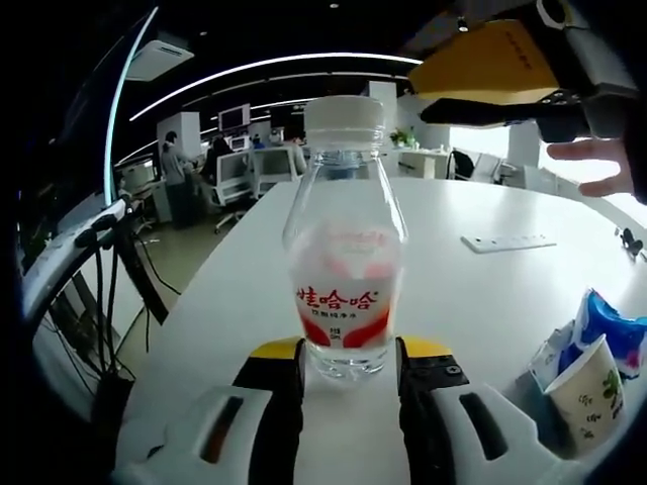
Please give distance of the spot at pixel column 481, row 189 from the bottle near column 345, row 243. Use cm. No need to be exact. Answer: It comes to 89 cm.
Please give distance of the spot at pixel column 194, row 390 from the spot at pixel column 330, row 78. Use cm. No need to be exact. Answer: It comes to 588 cm.
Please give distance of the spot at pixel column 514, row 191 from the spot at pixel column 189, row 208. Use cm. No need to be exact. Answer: It comes to 363 cm.
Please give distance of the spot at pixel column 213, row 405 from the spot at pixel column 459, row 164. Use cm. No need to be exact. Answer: It comes to 261 cm.
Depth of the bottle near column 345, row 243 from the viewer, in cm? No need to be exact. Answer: About 8 cm.
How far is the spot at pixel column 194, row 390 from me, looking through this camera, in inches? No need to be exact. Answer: The depth is 5 in.
